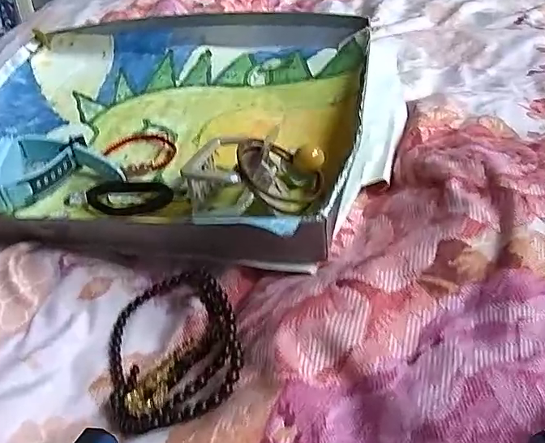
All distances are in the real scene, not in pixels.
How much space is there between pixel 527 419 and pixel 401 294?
7.6 centimetres

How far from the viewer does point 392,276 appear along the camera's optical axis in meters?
0.215

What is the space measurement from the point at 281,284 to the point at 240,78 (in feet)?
0.706

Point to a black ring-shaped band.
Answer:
(129, 196)

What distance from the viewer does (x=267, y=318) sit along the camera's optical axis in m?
0.216

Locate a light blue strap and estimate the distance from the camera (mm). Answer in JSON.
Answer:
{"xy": [29, 174], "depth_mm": 312}

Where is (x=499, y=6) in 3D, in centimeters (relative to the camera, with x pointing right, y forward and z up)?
(32.8, 64.8, 33.7)

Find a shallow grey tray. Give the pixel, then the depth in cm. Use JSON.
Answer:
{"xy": [118, 235], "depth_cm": 27.3}

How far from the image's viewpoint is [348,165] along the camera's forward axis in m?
0.266

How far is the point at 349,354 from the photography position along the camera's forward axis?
0.188 metres

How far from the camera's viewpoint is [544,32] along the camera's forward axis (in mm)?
490

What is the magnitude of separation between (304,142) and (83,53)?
11.13 inches

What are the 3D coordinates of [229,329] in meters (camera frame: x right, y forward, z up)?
(-0.020, 0.221, -0.048)

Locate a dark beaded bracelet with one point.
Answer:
[175,358]

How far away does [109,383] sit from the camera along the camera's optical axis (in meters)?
0.236

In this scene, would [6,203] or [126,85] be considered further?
[126,85]

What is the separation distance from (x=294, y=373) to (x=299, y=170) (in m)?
0.138

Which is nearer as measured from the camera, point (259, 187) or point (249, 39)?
point (259, 187)

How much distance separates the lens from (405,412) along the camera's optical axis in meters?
0.168

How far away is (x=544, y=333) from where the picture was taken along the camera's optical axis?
176 mm

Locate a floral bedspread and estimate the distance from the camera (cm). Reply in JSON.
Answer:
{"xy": [474, 380], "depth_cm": 16.8}

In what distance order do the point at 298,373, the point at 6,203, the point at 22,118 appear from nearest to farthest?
the point at 298,373 → the point at 6,203 → the point at 22,118
